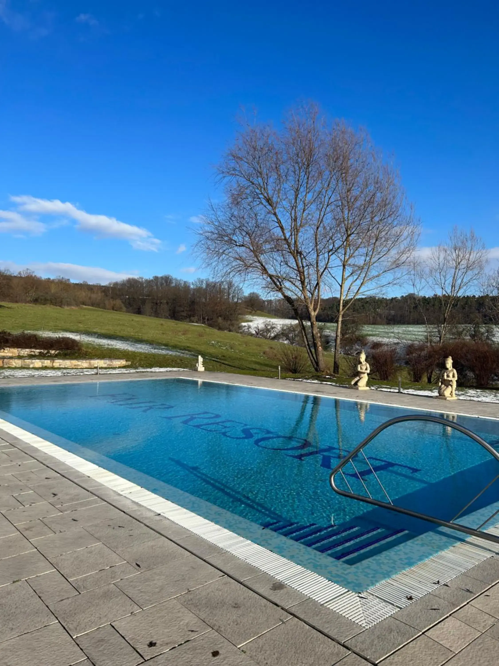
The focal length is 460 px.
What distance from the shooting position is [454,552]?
3264 millimetres

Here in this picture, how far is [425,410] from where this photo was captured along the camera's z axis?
9602 mm

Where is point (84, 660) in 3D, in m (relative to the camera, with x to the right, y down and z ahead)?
(-0.71, 1.41, 1.96)

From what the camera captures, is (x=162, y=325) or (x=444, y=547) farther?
(x=162, y=325)

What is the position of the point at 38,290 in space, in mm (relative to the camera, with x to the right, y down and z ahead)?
(-21419, -4360, 46344)

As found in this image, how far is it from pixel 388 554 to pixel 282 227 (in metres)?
13.6

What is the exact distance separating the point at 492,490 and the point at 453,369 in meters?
6.48

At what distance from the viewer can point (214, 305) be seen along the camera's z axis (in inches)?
1860

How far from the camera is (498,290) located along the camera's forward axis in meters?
22.0

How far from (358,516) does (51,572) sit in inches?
112

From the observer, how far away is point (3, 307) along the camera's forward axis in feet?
118

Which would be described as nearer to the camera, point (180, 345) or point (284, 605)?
point (284, 605)

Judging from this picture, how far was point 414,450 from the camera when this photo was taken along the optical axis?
703cm

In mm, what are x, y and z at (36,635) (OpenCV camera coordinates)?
(-997, 1412, 2133)

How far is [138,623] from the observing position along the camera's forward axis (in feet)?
7.32

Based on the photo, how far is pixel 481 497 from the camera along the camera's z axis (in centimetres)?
501

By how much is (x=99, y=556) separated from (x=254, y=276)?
1392cm

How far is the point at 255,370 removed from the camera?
66.0ft

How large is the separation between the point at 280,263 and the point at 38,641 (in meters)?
14.7

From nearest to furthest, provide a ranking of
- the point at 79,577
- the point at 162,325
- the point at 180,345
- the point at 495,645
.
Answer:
the point at 495,645, the point at 79,577, the point at 180,345, the point at 162,325

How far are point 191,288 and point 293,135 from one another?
49.9 meters

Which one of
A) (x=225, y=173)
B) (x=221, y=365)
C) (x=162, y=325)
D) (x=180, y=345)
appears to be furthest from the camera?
(x=162, y=325)

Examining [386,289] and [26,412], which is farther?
[386,289]
